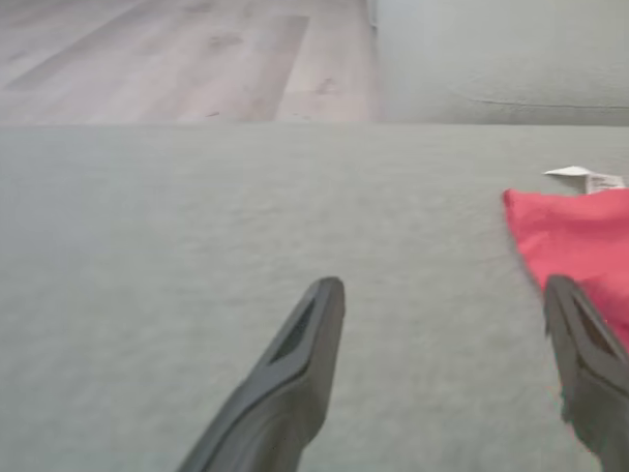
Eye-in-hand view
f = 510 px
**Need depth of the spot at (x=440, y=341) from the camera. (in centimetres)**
17 centimetres.

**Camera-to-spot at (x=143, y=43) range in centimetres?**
185 centimetres.

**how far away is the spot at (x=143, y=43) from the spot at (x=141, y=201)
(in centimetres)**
176 centimetres.

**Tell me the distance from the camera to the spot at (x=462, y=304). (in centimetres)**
18 centimetres.

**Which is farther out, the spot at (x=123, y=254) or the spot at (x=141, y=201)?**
The spot at (x=141, y=201).

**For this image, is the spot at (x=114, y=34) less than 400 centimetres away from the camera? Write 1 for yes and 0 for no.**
1

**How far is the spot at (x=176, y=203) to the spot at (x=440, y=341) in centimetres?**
15 centimetres.

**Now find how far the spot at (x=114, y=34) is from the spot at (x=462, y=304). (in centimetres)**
204 centimetres.

